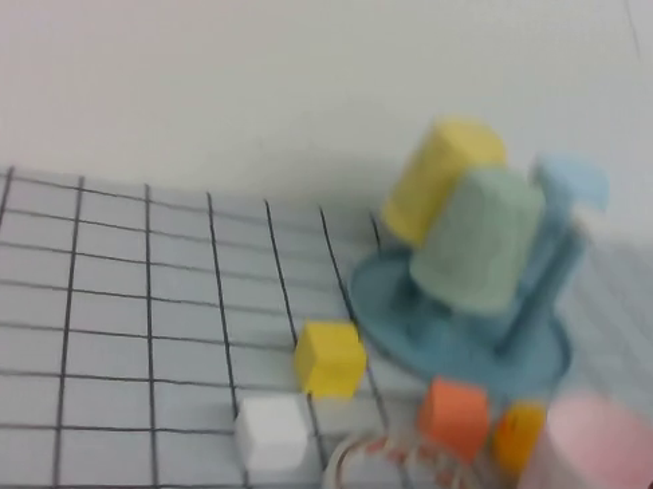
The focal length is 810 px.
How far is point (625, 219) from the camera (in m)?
0.830
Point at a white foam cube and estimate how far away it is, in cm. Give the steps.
Location: (271, 429)
Endpoints: (269, 394), (274, 469)
Size in the image = √((274 − 269)² + (469 − 394)²) = 75 px
Actual size ≈ 4.2 cm
Depth = focal length × actual size ÷ size in the image = 810 × 4.2 ÷ 75 = 45.4 cm
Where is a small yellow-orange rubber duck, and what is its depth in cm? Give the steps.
Location: (519, 428)
Endpoints: (500, 470), (530, 402)
Size in the image = √((530 − 500)² + (470 − 402)²) = 74 px
Actual size ≈ 4.7 cm
Depth = focal length × actual size ÷ size in the image = 810 × 4.7 ÷ 74 = 51.4 cm
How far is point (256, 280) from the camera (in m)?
0.598
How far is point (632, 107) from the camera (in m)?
0.739
